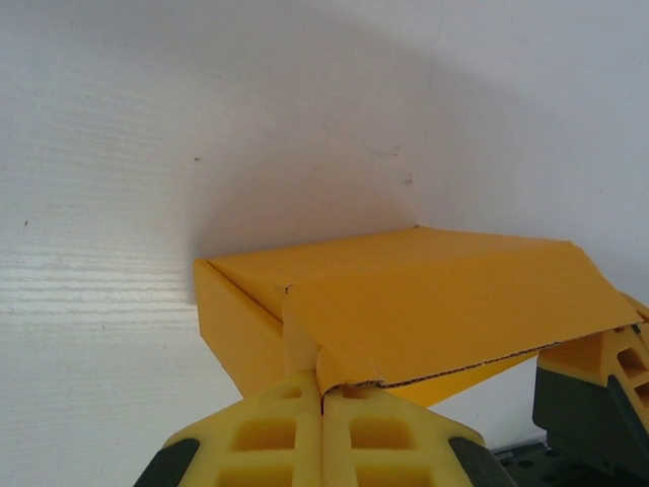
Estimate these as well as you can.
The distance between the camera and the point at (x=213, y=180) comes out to 190 millimetres.
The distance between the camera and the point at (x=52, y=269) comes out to 172 millimetres.
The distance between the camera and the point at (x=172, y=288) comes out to 201 millimetres.
